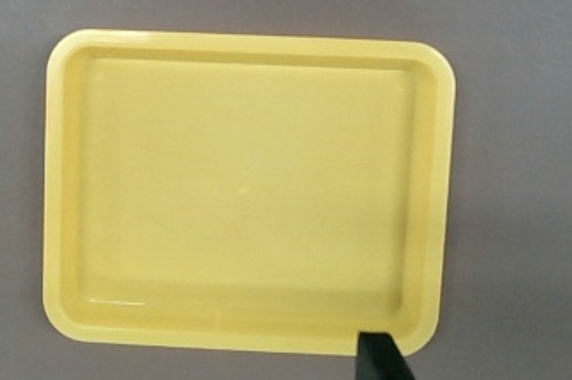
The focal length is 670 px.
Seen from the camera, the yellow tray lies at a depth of 0.575 meters.
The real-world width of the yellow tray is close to 0.331 meters.
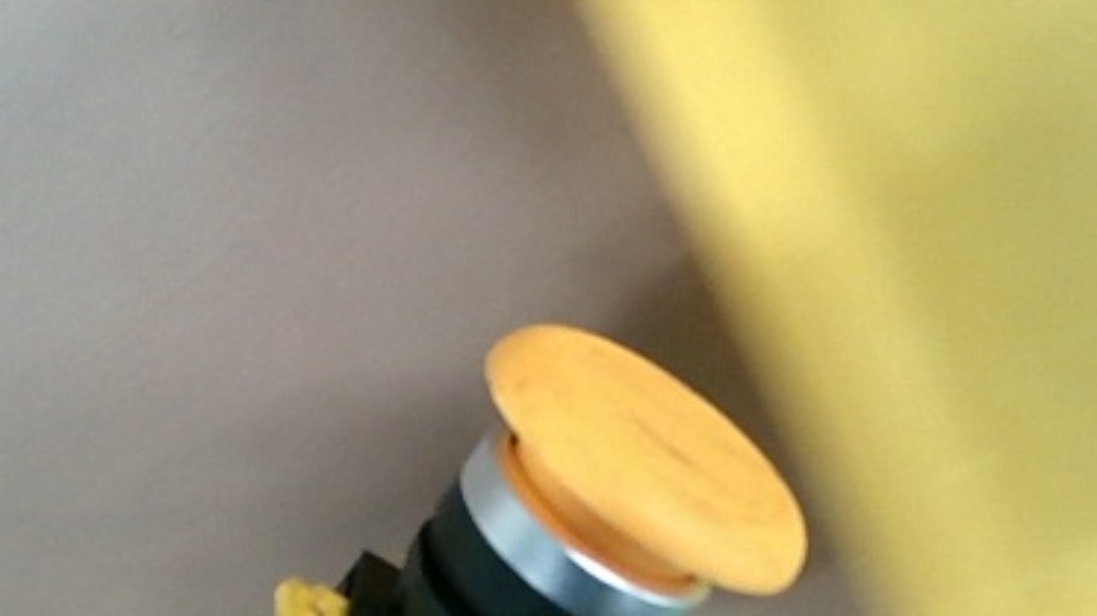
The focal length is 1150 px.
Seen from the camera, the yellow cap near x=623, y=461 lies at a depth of 0.118 meters.
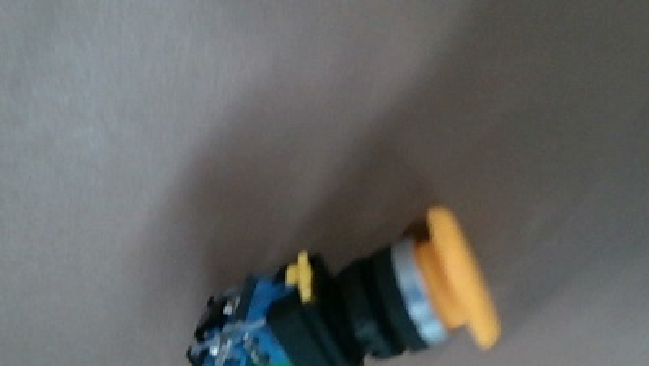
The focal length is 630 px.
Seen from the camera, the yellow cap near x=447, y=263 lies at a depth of 0.155 meters.
